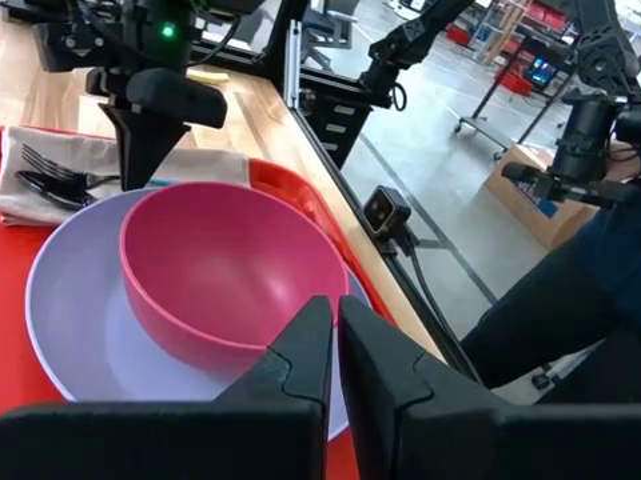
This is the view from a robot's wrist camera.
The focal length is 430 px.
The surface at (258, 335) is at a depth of 32 centimeters.
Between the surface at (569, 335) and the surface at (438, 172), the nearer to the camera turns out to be the surface at (569, 335).
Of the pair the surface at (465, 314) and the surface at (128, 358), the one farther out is the surface at (465, 314).
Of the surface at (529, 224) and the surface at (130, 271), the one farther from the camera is the surface at (529, 224).
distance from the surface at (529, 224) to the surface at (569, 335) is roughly 214 centimeters
